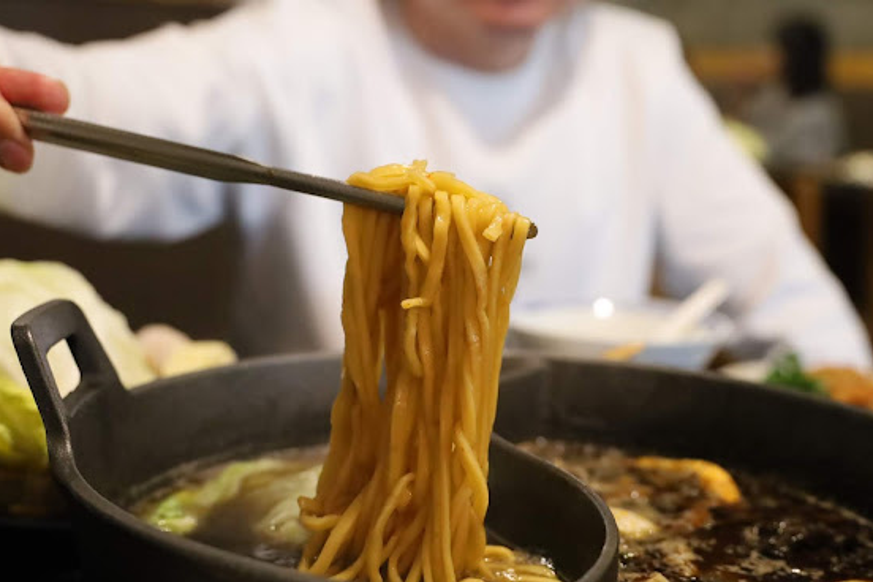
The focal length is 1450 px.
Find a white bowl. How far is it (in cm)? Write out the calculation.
Location: (617, 332)
Endpoints: (511, 326), (728, 339)
Span in the image = √((728 − 511)² + (339 − 326)²) = 217 px
Actual span ≈ 12.4 cm
Depth = focal length × actual span / span in the image = 1450 × 12.4 / 217 = 82.9 cm
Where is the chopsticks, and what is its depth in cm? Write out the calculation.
Location: (196, 160)
Endpoints: (16, 113), (533, 236)
Span in the image = √((533 − 16)² + (236 − 113)²) = 531 px
Actual span ≈ 17.8 cm
Depth = focal length × actual span / span in the image = 1450 × 17.8 / 531 = 48.6 cm
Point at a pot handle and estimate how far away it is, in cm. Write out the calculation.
Location: (38, 366)
Endpoints: (48, 302), (67, 437)
Span in the image = √((67 − 48)² + (437 − 302)²) = 136 px
Actual span ≈ 4.7 cm
Depth = focal length × actual span / span in the image = 1450 × 4.7 / 136 = 50.1 cm
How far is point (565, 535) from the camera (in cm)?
52.4
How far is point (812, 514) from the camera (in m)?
0.583
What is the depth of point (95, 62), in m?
0.859
